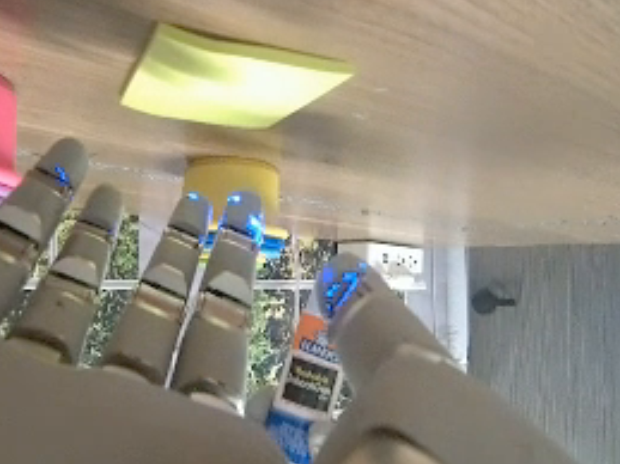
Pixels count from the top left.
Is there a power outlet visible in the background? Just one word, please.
Yes
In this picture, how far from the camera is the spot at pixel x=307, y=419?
9.4 inches.
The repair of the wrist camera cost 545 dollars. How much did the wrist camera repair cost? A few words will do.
545 dollars
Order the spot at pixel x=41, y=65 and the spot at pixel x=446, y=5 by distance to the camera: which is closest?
The spot at pixel x=446, y=5.
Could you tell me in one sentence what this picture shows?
A grey robotic hand with blue light on its fingertips is near a wooden surface with a flat yellow square, a yellow round object and a bottle with an orange top, with a window and a power outlet behind.
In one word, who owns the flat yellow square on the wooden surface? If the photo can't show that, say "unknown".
Unknown
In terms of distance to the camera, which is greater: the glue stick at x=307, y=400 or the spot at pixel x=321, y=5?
The glue stick at x=307, y=400.
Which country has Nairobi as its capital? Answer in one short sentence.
Nairobi is the capital of Kenya.
